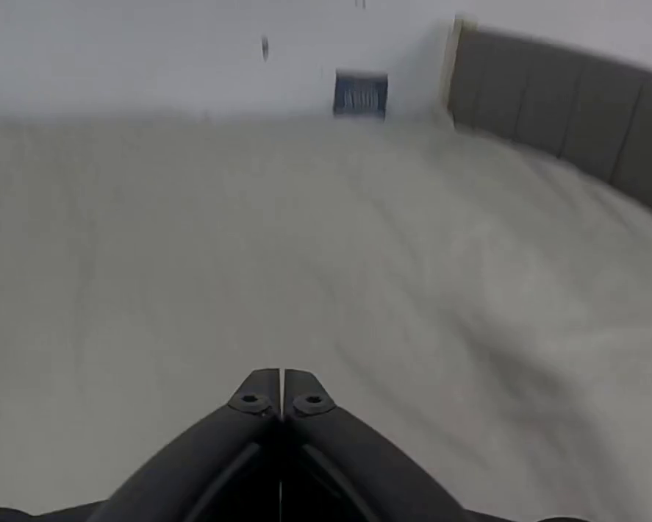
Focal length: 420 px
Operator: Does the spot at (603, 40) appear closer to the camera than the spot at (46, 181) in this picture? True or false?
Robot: false
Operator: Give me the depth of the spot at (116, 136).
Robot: It's 77.0 centimeters away.
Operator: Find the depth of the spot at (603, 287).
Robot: Close to 51.7 centimeters.
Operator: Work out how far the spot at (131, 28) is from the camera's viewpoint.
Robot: 85.3 centimeters, roughly.
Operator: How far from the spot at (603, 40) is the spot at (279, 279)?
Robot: Estimated: 190.1 centimeters.
